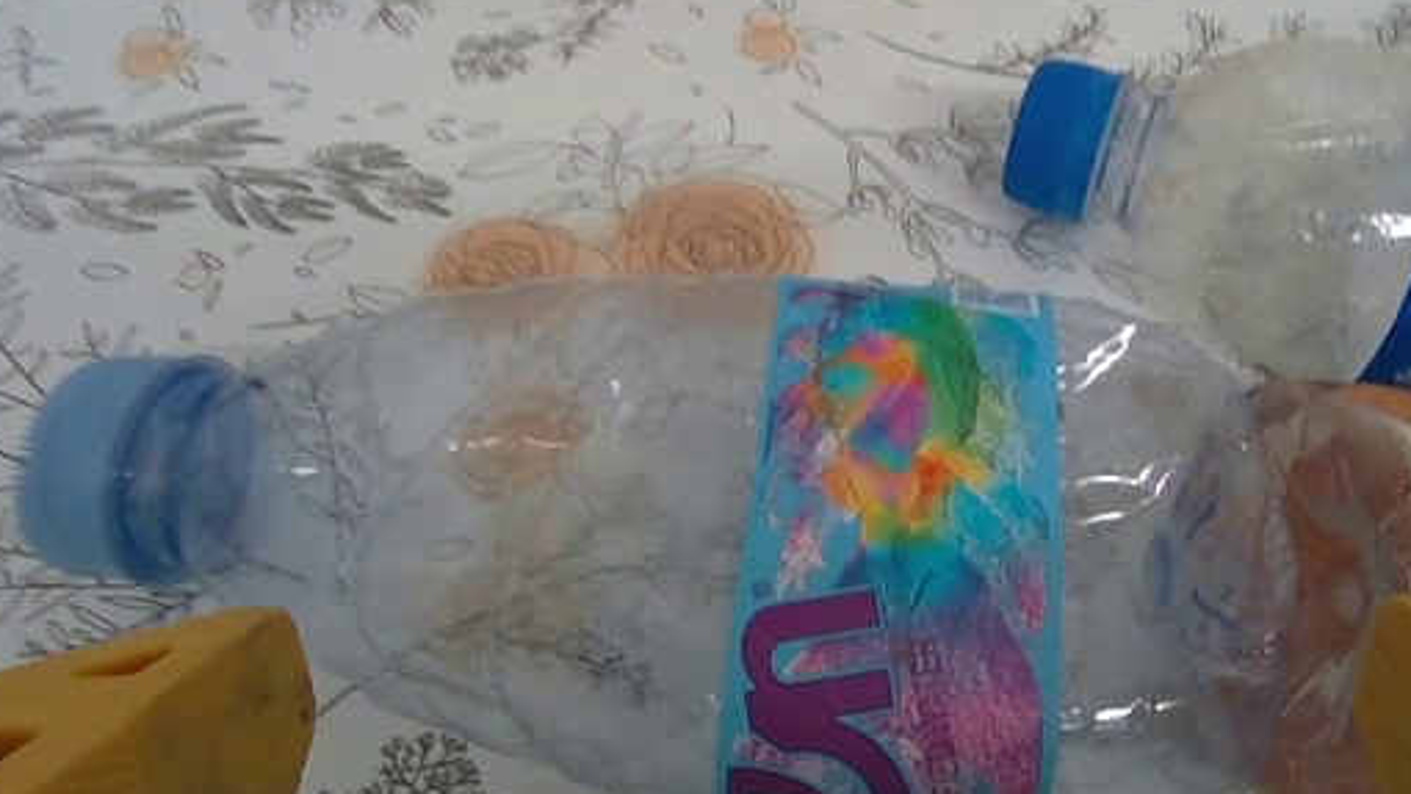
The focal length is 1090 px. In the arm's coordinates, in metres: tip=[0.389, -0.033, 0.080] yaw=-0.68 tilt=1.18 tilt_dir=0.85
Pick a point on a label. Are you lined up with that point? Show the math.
Label: at (892, 679)
Spot straight below the gripper: (805, 784)
Offset right in the picture ≈ 0.009 m
Offset up in the picture ≈ 0.009 m
Picture right, in the arm's axes = (cos(yaw), sin(yaw)) = (cos(-0.68), sin(-0.68)) = (0.778, -0.629)
Picture up, in the arm's axes = (-sin(yaw), cos(yaw)) = (0.629, 0.778)
Move = offset right * picture right + offset up * picture up = 0.009 * (0.778, -0.629) + 0.009 * (0.629, 0.778) = (0.013, 0.001) m
New position = tip + move = (0.389, -0.033) + (0.013, 0.001) = (0.402, -0.032) m
Distance to move = sqrt(0.013^2 + 0.001^2) = 0.013 m
Lined up (within 0.02 m)? 0.013 < 0.02, so yes
